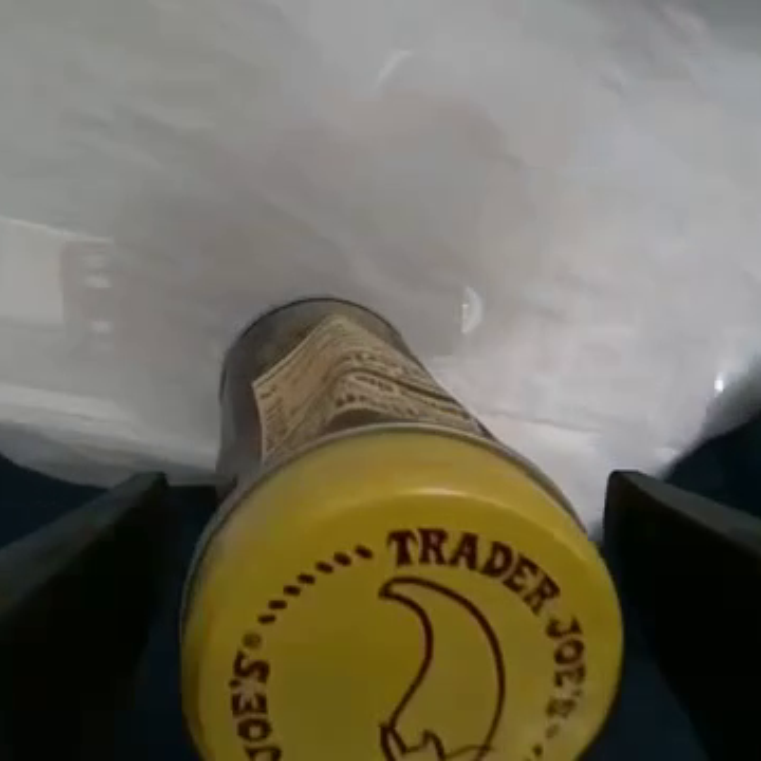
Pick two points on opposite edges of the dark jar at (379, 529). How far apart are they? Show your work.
Physical span ≈ 4.4 cm
Edge pixels: (206, 529), (584, 529)
Span in the image = 584 - 206 = 378 px
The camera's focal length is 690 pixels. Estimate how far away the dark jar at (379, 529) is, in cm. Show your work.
Distance from the camera = focal length * physical span / span in the image = 690 * 4.4 / 378 = 8.0 cm
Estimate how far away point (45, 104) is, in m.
0.161
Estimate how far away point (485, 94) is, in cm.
17.7
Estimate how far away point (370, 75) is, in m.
0.171
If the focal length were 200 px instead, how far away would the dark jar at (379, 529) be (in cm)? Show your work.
Distance from the camera = focal length * physical span / span in the image = 200 * 4.4 / 378 = 2.3 cm
